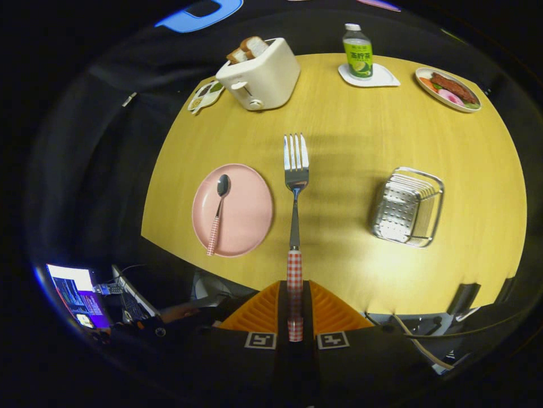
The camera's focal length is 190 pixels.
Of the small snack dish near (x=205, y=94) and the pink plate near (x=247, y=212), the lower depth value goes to the pink plate.
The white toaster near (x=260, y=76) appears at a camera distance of 28.2 centimeters.
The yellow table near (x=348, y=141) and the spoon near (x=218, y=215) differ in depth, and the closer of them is the yellow table.
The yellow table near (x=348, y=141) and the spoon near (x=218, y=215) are 32.1 centimeters apart.
